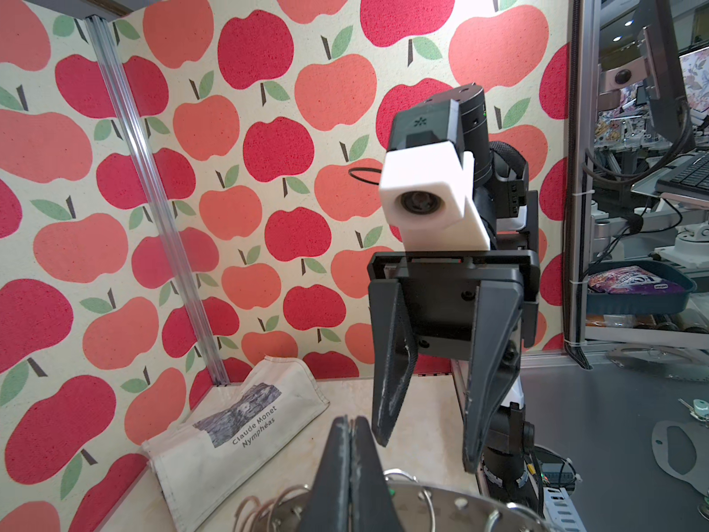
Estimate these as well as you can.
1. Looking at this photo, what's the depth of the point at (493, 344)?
14.4 cm
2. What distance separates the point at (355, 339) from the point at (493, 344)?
74.2 cm
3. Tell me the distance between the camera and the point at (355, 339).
86.5 cm
